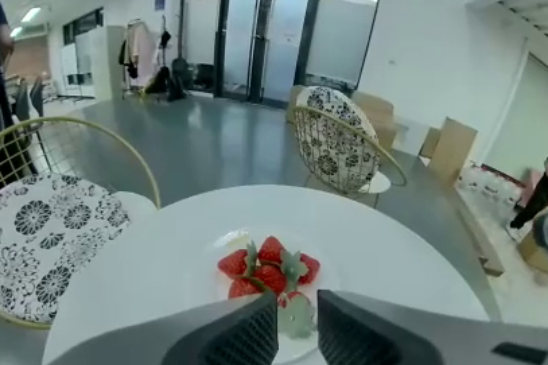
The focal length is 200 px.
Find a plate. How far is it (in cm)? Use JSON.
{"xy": [208, 284], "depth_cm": 18.2}
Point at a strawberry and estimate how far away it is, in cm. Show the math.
Location: (268, 275)
Opposite edges: (258, 266), (285, 287)
Span in pixels = √((285 - 258)² + (287 - 266)²) = 34 px
Physical span ≈ 3.2 cm
Depth = focal length × physical span / span in pixels = 200 × 3.2 / 34 = 18.8 cm
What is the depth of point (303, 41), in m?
2.84
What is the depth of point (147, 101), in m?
3.07
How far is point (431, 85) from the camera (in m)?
2.44
